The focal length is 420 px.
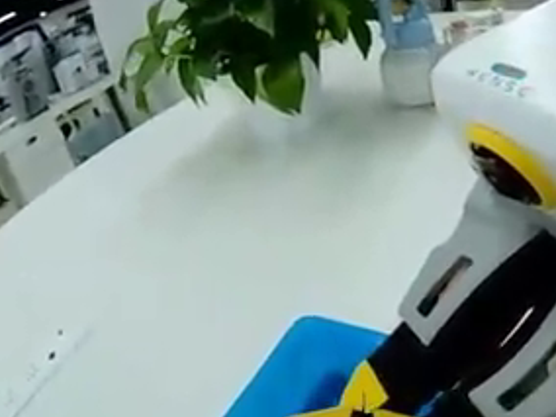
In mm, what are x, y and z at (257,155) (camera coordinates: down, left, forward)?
(-79, 32, 620)

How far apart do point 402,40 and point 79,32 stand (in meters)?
4.31

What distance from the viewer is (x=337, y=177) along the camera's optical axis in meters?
0.49

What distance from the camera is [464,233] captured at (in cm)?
14.2

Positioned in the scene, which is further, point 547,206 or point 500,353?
point 500,353

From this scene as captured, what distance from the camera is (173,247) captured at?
471 millimetres

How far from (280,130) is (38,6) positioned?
4.63 m

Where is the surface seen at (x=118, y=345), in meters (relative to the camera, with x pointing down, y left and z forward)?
(0.126, 0.155, 0.356)

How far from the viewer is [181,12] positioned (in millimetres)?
543

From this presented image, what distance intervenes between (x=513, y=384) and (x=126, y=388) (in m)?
0.30

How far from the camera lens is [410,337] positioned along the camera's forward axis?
14.2 centimetres

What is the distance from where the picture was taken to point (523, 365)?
4.00 inches

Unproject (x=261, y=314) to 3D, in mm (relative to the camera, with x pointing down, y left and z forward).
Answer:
(88, 16, 338)

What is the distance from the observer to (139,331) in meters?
0.36

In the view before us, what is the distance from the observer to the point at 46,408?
30.9cm

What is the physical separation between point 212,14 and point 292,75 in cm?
13.7

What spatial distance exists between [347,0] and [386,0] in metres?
0.09

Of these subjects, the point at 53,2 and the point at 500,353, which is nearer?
the point at 500,353

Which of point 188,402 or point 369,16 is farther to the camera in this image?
point 369,16

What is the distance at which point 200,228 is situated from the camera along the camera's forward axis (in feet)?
1.60

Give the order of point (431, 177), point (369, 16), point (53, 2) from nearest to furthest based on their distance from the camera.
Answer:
point (431, 177), point (369, 16), point (53, 2)

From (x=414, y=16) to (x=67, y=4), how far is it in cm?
445.0

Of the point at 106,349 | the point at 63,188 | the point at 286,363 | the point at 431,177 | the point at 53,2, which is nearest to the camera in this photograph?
the point at 286,363
